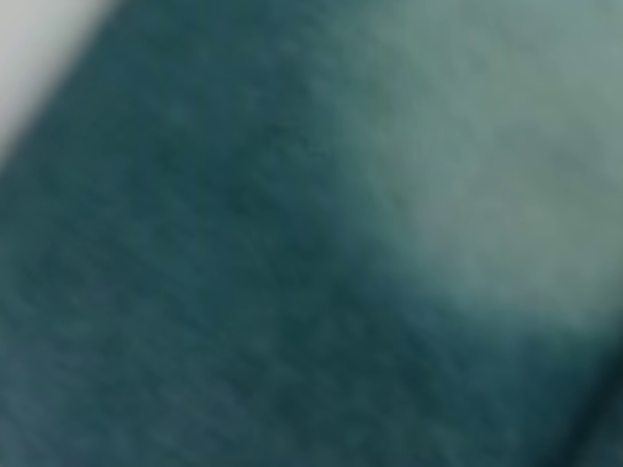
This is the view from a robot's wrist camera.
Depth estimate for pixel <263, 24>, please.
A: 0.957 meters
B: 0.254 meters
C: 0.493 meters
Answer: B
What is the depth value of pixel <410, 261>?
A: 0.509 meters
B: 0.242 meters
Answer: B
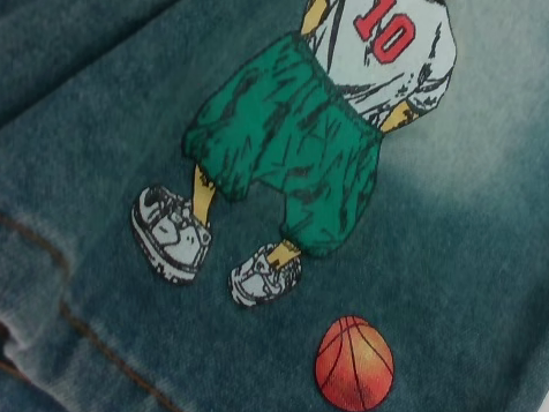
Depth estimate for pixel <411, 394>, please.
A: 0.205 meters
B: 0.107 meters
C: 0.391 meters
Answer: A
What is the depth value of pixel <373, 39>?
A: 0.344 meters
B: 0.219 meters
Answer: B
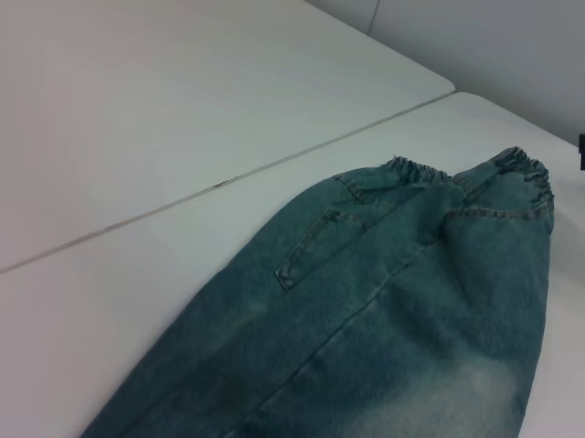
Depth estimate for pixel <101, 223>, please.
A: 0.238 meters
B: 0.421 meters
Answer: B
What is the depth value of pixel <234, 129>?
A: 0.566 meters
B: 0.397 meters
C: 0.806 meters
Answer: A
